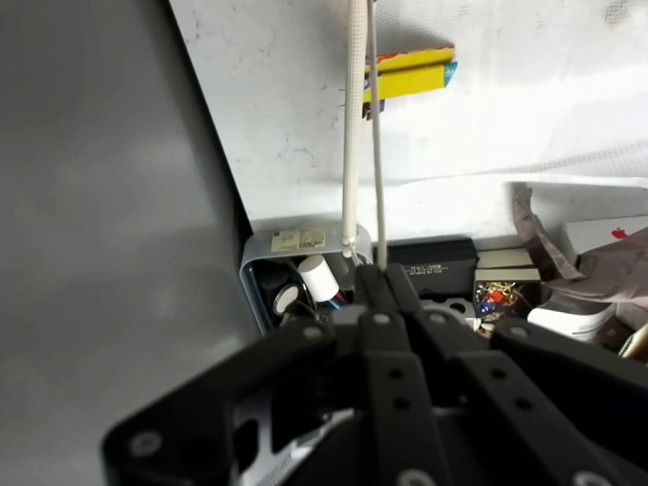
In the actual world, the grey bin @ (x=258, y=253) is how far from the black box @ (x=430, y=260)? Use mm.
~198 mm

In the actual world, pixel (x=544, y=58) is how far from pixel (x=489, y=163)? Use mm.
~112 mm

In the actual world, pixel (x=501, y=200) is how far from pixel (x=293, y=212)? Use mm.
~230 mm

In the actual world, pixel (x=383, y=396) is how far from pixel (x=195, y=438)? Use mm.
~35 mm

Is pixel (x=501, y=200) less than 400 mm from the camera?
no

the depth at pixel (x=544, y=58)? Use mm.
~447 mm

